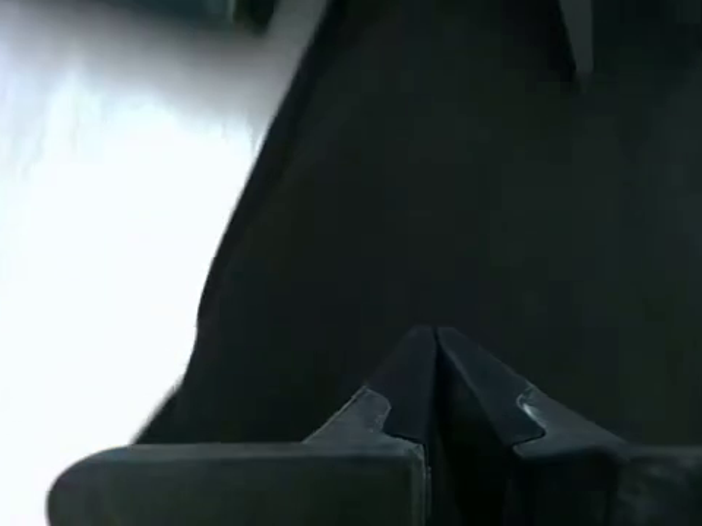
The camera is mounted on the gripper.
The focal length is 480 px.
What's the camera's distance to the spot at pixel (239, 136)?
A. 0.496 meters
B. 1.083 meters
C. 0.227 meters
C
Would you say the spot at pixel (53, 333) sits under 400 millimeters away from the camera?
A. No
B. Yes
B
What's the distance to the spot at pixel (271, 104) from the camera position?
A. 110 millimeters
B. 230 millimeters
B
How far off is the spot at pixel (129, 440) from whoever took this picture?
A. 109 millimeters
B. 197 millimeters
B
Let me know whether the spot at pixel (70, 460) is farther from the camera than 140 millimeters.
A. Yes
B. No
A
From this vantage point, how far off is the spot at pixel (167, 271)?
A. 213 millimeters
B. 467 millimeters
A
